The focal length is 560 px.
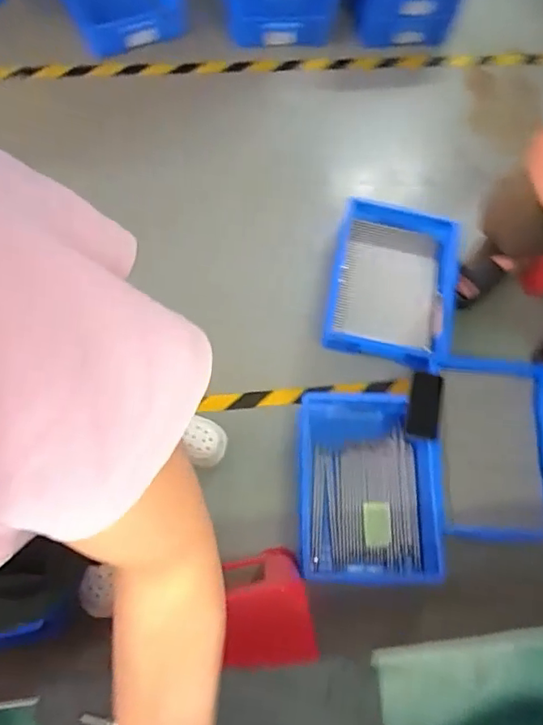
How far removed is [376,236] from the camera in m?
1.471

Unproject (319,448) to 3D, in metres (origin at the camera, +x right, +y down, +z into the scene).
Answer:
(0.118, 0.208, 1.363)

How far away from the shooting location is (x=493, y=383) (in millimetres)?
1308

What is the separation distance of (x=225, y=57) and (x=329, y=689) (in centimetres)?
157.5

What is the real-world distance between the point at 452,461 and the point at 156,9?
1313mm

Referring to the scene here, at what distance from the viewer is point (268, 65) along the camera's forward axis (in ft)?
5.211

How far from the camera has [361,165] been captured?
65.87 inches

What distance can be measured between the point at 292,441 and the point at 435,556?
0.391 meters

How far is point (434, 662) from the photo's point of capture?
549mm

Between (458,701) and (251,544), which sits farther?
(251,544)

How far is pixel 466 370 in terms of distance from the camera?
4.405ft

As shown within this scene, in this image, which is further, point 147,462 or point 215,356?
point 215,356

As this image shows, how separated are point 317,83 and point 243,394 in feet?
3.058

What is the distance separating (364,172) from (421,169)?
16.4cm

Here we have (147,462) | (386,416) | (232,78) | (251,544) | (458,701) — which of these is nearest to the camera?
(147,462)

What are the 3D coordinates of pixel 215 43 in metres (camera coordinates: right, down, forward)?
(-0.157, -0.899, 1.577)

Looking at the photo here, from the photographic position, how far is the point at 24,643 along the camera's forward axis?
986mm

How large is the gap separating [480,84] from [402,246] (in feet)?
1.920

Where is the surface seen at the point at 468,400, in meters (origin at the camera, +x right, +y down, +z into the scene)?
(0.461, 0.088, 1.305)

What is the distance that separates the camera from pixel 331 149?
1675 mm

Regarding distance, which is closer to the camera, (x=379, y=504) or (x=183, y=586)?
(x=183, y=586)

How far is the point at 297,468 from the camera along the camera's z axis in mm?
1267

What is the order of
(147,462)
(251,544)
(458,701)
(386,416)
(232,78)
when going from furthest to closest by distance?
(232,78) > (386,416) > (251,544) > (458,701) > (147,462)
